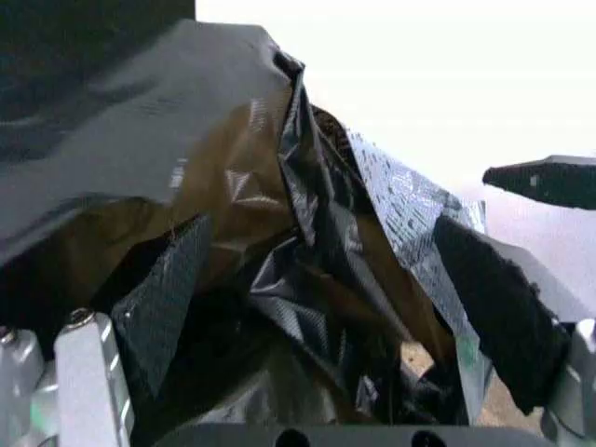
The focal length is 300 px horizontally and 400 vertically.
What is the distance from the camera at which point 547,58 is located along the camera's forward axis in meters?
0.414

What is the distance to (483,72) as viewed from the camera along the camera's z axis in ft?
1.532

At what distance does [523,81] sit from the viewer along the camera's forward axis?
43.8cm

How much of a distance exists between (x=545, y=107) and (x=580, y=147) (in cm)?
6.1

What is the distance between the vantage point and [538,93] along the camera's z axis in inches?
16.96

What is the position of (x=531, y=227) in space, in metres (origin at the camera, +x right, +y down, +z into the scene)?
(0.377, 0.002, 0.488)

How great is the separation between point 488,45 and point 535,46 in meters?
0.058

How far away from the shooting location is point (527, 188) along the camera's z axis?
0.194m

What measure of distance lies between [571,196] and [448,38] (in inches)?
14.61

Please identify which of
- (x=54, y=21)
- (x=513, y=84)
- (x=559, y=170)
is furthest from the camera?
(x=513, y=84)

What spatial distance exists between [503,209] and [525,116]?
0.117m

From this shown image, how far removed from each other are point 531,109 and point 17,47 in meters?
0.624

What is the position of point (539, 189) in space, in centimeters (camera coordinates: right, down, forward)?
(15.2, -1.7, 19.0)

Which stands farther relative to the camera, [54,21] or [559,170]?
[54,21]

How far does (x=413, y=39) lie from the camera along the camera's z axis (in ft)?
1.609

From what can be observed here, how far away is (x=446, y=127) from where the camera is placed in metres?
0.516

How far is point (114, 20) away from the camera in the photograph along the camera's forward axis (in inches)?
12.56

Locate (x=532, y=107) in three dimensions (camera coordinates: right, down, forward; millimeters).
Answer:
(341, -130, 441)

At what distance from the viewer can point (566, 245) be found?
46.3cm

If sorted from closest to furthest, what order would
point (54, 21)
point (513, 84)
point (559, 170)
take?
point (559, 170)
point (54, 21)
point (513, 84)

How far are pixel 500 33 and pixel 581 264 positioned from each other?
0.946ft

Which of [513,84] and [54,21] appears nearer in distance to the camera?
[54,21]
